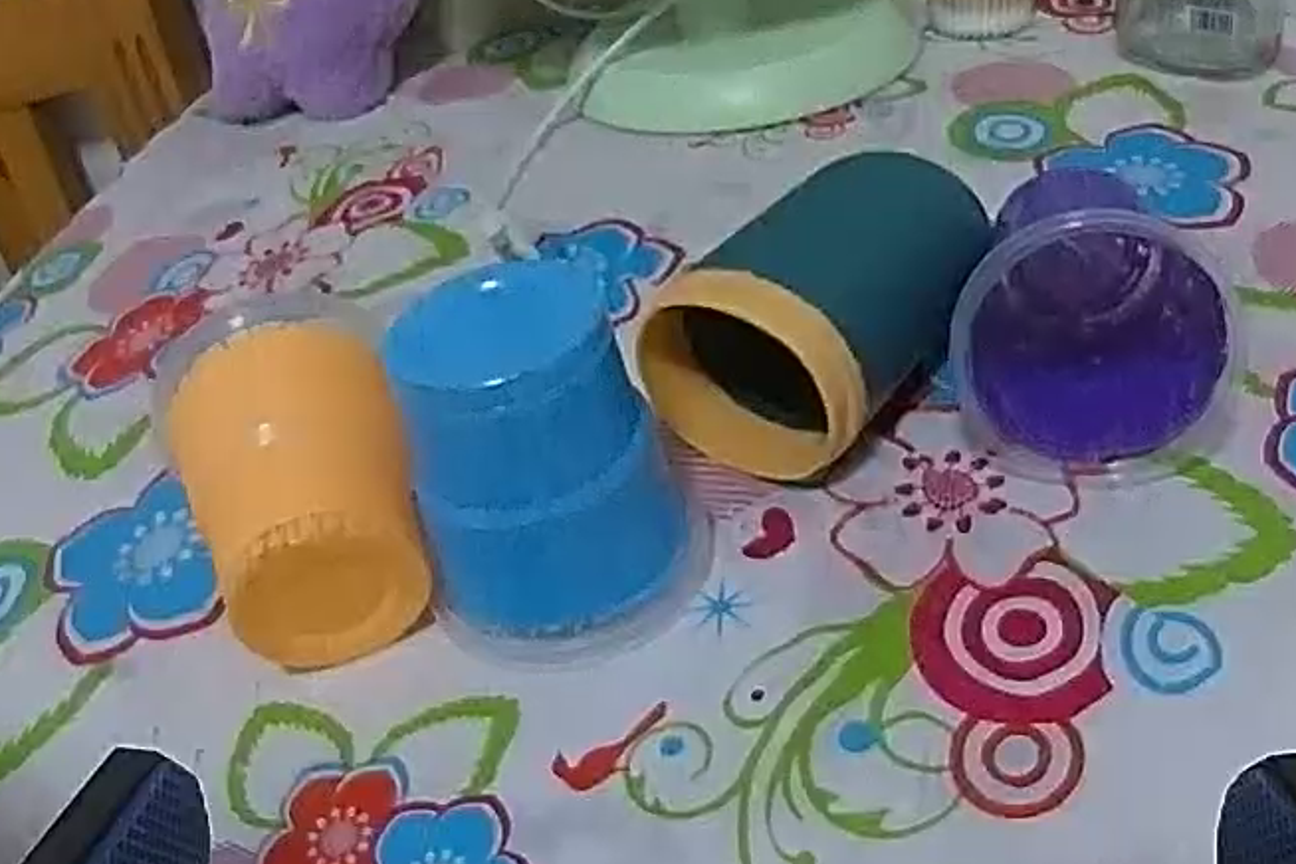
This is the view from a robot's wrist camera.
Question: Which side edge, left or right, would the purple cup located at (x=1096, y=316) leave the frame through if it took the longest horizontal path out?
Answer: left

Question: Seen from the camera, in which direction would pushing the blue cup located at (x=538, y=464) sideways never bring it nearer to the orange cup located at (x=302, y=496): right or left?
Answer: right

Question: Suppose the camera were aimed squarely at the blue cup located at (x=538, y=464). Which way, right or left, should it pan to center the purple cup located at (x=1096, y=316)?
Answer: right

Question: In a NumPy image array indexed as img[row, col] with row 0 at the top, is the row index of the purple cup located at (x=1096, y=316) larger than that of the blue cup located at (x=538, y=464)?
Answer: no

